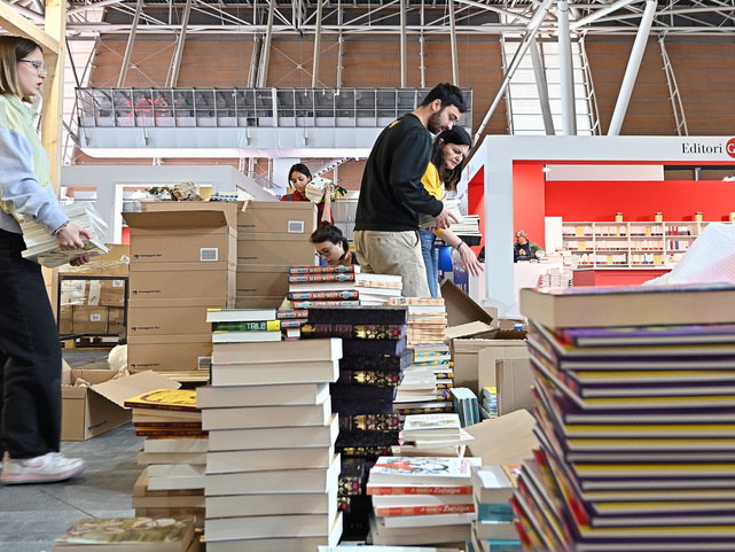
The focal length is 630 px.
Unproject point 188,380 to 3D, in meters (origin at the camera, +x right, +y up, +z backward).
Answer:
(-0.80, -0.47, -2.87)

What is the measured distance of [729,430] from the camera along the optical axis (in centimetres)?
63

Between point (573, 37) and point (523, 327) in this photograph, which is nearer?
point (523, 327)

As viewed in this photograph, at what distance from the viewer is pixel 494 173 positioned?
897 centimetres

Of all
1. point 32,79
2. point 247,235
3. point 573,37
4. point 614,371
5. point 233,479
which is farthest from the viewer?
point 573,37

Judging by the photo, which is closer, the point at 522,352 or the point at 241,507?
the point at 241,507

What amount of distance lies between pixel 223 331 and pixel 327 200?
348 centimetres

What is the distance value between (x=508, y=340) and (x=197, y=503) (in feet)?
5.76

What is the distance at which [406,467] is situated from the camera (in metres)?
1.46

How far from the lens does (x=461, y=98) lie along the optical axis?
261 cm

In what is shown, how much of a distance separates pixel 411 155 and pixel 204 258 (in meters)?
1.30

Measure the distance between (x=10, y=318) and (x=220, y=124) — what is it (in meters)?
10.9

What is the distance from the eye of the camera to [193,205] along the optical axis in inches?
131

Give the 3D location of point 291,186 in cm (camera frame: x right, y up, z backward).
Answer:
(-58, 69, -487)

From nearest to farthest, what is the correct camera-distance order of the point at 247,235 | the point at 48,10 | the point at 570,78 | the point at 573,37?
the point at 247,235
the point at 48,10
the point at 570,78
the point at 573,37

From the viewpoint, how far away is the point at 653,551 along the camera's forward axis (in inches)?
24.7

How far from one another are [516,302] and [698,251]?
6.00m

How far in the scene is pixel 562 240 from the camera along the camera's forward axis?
12141 mm

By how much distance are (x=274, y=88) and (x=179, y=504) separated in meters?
11.3

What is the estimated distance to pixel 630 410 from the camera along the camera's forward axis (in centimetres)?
64

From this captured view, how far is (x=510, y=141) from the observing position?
30.0ft

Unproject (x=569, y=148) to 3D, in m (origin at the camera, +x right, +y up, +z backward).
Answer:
(2.97, 1.88, -9.15)
